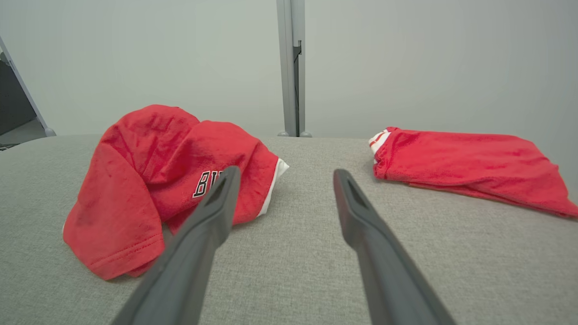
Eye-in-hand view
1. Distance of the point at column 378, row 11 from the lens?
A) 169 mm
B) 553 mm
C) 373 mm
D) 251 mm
B
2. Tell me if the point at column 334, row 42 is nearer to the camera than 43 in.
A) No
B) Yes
B
